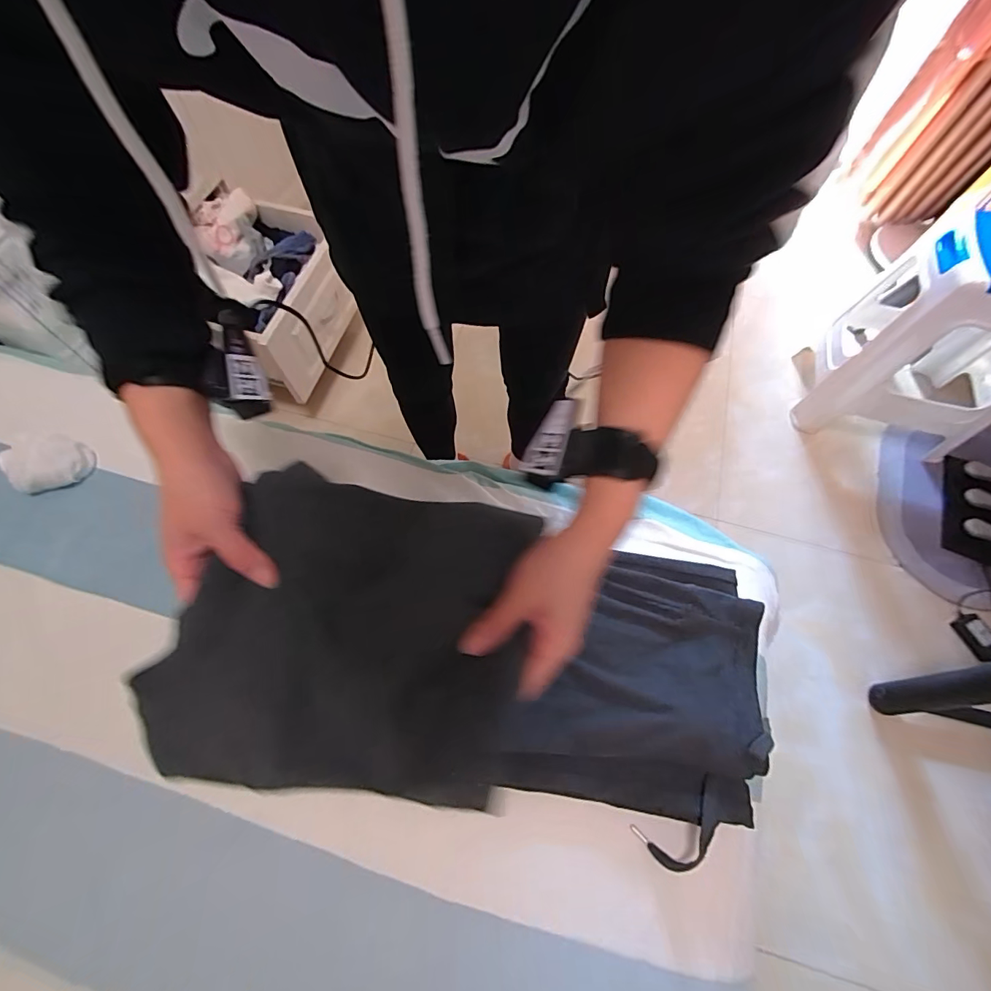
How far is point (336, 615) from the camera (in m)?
0.29
